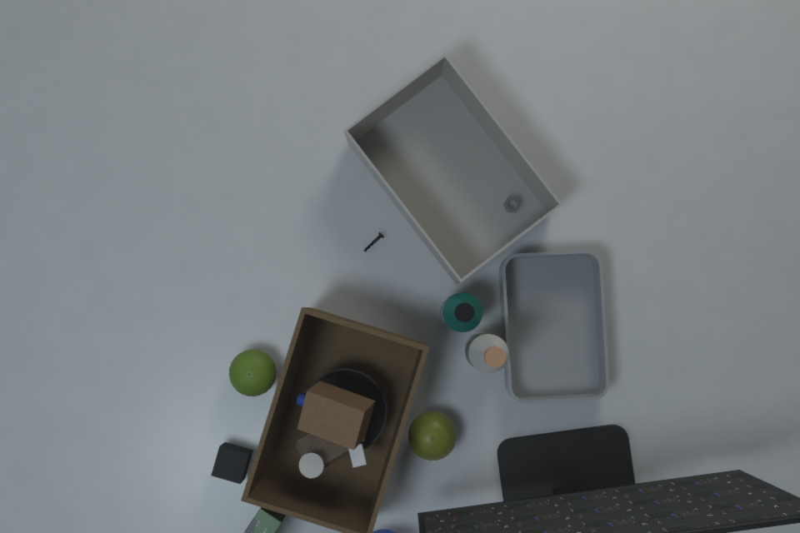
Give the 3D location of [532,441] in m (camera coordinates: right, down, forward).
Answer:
(0.218, 0.290, 1.562)

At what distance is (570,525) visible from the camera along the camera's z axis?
1.263m

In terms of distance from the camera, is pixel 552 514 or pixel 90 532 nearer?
pixel 552 514

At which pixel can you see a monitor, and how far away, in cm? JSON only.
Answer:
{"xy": [613, 507], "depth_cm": 132.9}

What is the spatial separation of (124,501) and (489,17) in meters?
1.018

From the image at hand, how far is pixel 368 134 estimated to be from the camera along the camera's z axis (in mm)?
1593

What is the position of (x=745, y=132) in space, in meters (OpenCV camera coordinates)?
(0.584, -0.228, 1.597)

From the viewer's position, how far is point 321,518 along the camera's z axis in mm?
1410

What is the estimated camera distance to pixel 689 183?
1.593 meters

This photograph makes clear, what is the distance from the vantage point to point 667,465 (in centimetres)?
157.1

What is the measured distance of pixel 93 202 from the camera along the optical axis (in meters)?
1.590

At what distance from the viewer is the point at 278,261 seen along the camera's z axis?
158.5 centimetres

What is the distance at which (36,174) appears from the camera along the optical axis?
1592 millimetres

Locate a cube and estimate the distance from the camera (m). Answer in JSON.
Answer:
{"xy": [232, 462], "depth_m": 1.521}

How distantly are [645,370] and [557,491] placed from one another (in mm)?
252

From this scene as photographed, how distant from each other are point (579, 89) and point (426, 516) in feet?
2.455

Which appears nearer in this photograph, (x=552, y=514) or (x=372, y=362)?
(x=552, y=514)

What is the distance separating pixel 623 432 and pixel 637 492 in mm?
173
